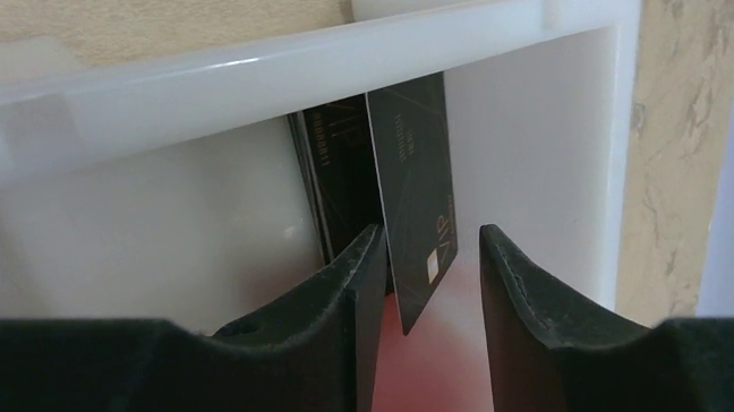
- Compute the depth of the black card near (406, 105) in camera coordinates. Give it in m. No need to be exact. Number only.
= 0.16
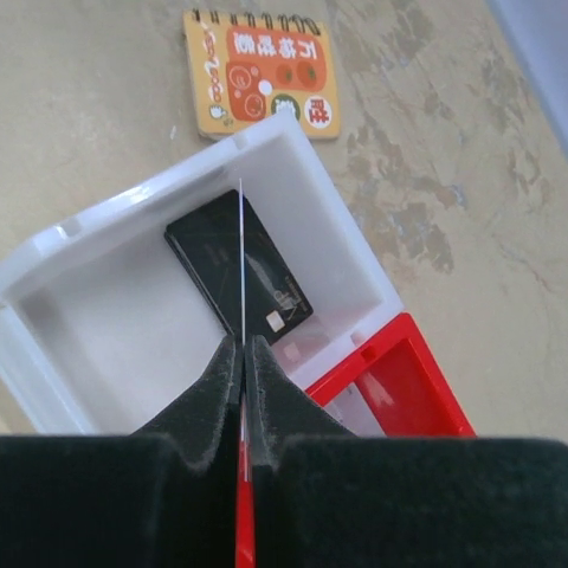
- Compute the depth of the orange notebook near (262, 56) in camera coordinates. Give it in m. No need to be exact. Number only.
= 0.33
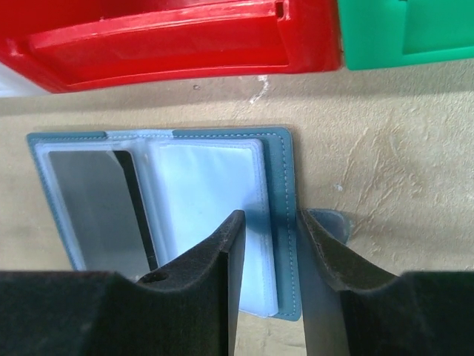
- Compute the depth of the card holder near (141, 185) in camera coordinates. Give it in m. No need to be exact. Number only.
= 0.17
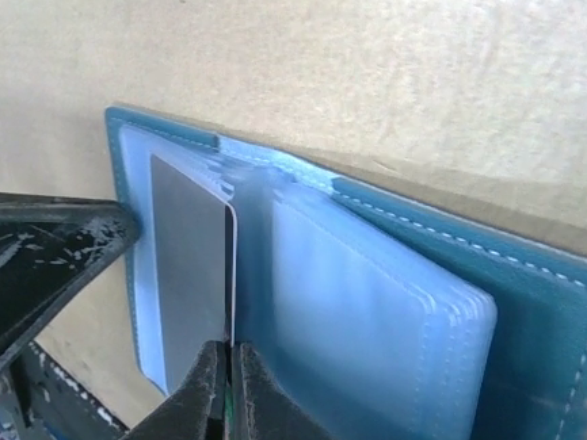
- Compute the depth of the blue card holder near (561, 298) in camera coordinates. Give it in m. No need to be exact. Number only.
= 0.09
